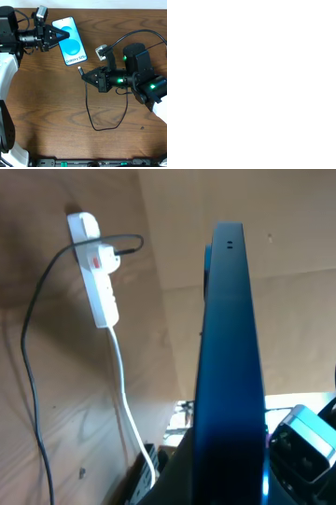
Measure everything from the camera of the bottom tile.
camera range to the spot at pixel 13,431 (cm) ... 40.2
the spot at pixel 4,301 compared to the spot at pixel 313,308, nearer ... spot at pixel 4,301
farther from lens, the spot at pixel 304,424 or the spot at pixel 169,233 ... spot at pixel 169,233
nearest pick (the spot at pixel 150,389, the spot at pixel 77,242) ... spot at pixel 77,242
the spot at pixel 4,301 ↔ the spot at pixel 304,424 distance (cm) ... 37.7
